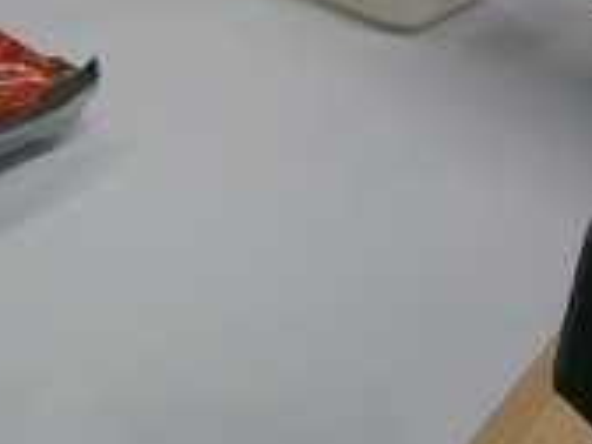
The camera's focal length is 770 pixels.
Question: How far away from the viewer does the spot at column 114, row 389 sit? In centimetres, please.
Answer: Around 20.8 cm.

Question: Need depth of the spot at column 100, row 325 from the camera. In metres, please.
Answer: It's about 0.225 m away.

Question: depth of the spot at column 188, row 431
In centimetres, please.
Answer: It's roughly 20.4 cm from the lens.

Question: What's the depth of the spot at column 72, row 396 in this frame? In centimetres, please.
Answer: 20.2 cm from the camera.

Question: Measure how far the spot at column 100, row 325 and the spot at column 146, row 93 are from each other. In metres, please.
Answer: Just about 0.147 m.

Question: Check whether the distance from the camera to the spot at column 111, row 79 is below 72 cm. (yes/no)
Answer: Yes

